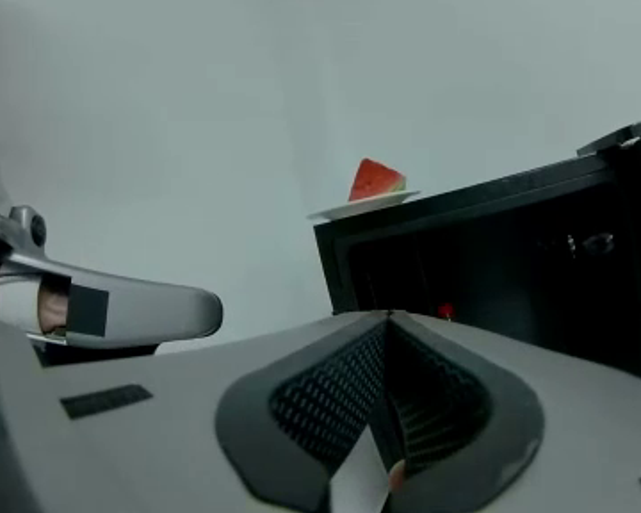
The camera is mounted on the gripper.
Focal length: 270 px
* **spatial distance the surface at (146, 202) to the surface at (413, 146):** 591 millimetres
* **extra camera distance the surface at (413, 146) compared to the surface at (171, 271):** 136 millimetres
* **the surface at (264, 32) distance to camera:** 681 millimetres
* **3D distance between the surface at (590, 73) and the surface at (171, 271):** 996 millimetres
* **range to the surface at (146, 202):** 441 millimetres
